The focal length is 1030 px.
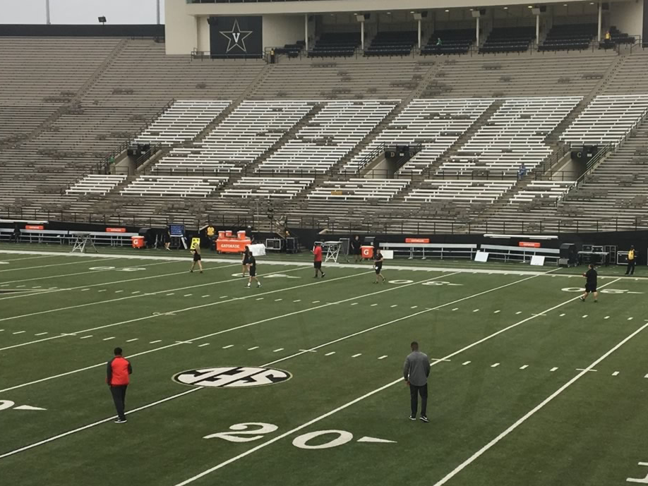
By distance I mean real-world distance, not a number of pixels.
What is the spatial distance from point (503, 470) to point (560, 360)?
8.18 metres

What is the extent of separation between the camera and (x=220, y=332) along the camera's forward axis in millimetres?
25478

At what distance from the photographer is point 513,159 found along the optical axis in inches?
2197

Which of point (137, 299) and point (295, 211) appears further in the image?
point (295, 211)

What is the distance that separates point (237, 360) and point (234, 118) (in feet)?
155

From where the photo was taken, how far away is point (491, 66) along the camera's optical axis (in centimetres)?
6727

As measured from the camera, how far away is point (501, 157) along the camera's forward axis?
56.4 metres

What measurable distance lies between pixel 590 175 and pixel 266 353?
34.1 m

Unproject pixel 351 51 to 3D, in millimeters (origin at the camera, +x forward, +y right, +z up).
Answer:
(74129, 1983, 13489)

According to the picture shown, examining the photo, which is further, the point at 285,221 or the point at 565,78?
the point at 565,78

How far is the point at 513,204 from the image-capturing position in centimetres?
5108

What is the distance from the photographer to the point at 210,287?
34.9 metres

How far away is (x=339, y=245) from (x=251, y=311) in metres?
18.5

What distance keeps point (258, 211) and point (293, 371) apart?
35.3 meters

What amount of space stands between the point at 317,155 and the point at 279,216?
7.26m

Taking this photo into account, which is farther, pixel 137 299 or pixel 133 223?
pixel 133 223

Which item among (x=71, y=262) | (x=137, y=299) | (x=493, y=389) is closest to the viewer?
(x=493, y=389)

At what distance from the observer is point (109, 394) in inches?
732

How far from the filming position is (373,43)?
244ft

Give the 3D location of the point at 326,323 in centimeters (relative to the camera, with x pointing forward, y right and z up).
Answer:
(2696, 7, -210)

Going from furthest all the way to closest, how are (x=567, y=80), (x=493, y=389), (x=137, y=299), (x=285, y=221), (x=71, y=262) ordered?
(x=567, y=80) → (x=285, y=221) → (x=71, y=262) → (x=137, y=299) → (x=493, y=389)

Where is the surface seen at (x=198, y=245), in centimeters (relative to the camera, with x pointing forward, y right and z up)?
(3916, -467, -10)

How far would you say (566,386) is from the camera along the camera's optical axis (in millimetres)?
18775
